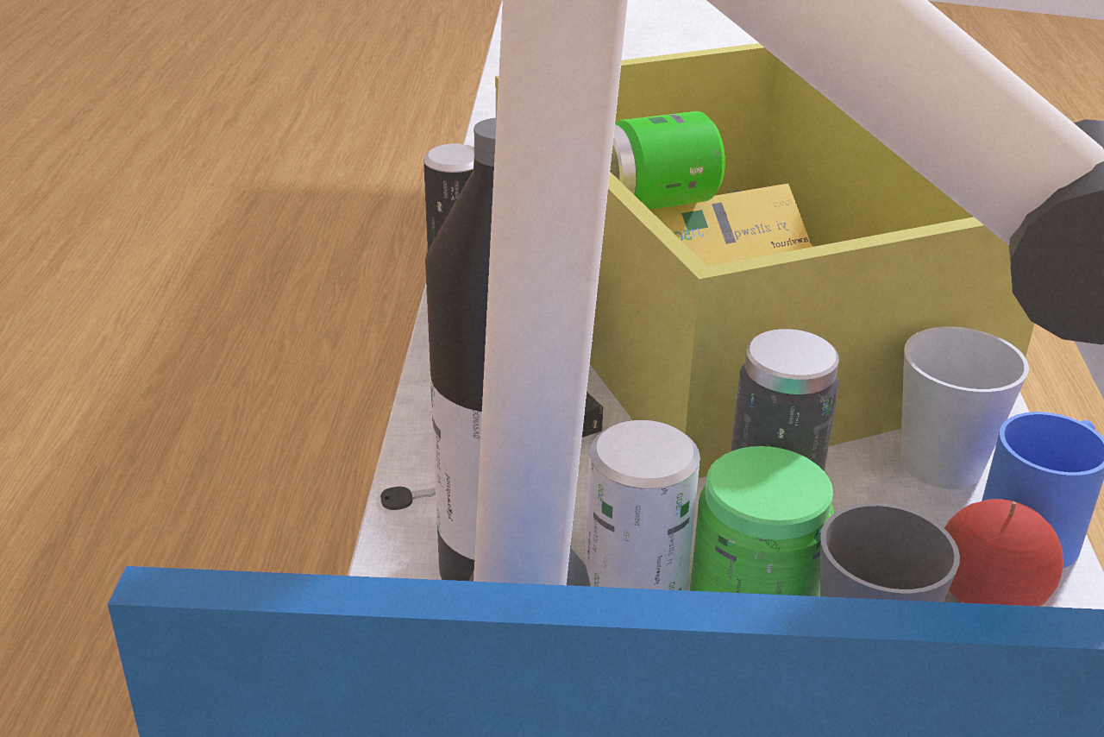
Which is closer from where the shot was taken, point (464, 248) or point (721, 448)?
point (464, 248)

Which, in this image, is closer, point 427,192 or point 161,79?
point 427,192

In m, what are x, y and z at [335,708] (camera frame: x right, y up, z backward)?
(-0.080, -0.126, -0.469)

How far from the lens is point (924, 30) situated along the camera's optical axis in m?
0.441

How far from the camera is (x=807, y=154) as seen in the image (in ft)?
3.979

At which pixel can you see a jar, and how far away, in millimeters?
(761, 524), 739 millimeters

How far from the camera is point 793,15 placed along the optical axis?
44.0 cm

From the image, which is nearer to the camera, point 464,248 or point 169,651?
point 169,651

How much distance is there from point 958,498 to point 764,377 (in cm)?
22.5

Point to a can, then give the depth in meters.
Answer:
(641, 507), 0.739 meters

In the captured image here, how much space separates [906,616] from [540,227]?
203 mm

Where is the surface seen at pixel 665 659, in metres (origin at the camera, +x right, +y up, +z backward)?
(0.040, -0.103, -0.447)

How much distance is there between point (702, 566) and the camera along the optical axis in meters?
0.784

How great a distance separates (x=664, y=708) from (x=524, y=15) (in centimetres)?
25.8

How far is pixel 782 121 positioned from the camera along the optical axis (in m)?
1.244

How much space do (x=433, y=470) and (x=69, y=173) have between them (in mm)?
2285

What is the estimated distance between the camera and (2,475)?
197.7cm

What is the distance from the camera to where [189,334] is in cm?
233.3

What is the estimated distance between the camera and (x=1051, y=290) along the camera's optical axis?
46.2cm
